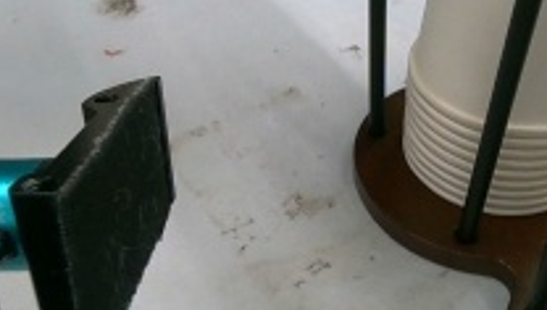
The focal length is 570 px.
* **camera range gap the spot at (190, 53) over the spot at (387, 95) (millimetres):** 62
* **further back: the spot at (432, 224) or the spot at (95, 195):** spot at (432, 224)
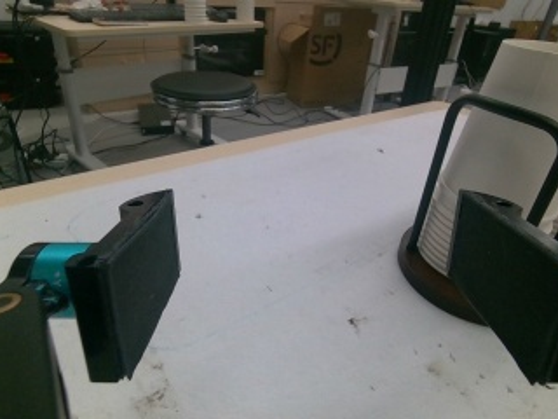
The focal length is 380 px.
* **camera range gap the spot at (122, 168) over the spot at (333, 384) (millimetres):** 186
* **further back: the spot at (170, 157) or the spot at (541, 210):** spot at (170, 157)
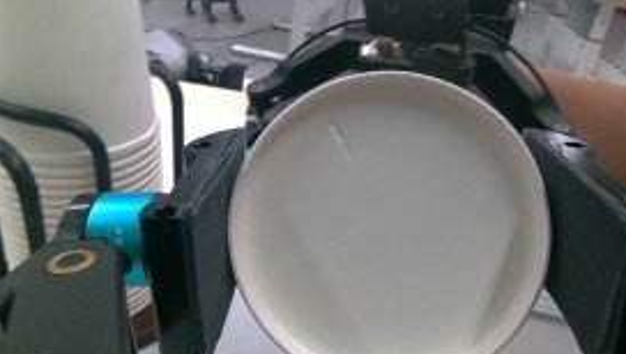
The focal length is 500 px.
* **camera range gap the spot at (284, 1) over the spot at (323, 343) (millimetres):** 3911
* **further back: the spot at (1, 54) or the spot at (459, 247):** spot at (1, 54)
